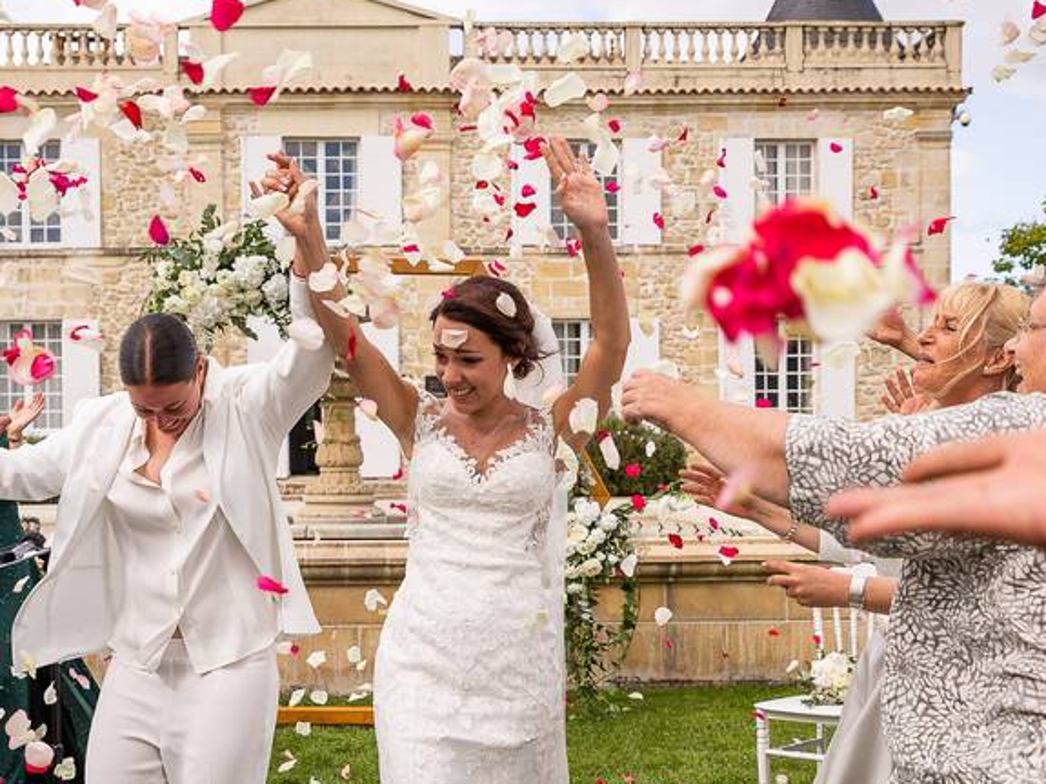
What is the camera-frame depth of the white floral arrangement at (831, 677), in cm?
571.5
